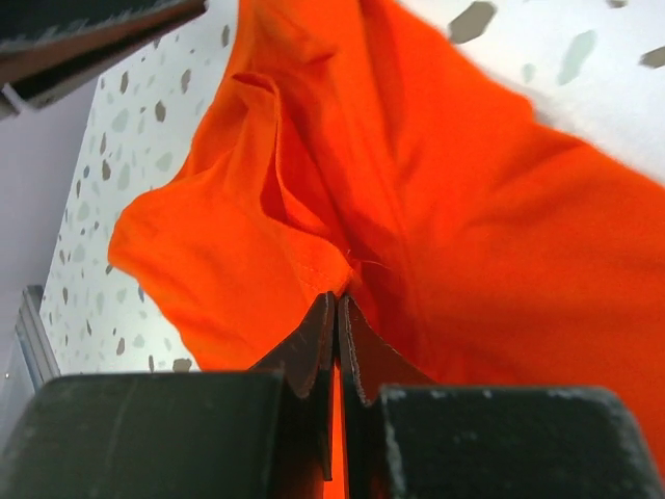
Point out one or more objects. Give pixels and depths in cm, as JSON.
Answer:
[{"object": "orange cloth", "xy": [488, 239], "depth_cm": 15.0}]

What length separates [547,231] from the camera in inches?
5.45

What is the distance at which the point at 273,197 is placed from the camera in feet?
0.66

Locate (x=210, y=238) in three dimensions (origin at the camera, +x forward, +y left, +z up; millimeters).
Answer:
(243, 78, 10)

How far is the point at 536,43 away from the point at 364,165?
0.257 ft

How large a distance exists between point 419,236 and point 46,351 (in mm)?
509

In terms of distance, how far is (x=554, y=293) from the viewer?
5.37 inches

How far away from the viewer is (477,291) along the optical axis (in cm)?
15.2

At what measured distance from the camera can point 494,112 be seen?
0.484 ft

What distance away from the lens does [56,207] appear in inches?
18.12

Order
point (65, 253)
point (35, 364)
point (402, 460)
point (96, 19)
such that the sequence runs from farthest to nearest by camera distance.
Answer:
point (35, 364) > point (65, 253) > point (96, 19) > point (402, 460)

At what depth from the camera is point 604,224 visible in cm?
12.7

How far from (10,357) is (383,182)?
63.6cm

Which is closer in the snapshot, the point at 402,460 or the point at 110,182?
the point at 402,460

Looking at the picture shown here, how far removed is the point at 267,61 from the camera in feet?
0.71

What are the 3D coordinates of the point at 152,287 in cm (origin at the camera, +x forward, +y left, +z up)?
(27.1, 12.5, -2.1)

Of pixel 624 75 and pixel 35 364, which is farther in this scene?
pixel 35 364

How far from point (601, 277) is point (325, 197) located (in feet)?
0.38
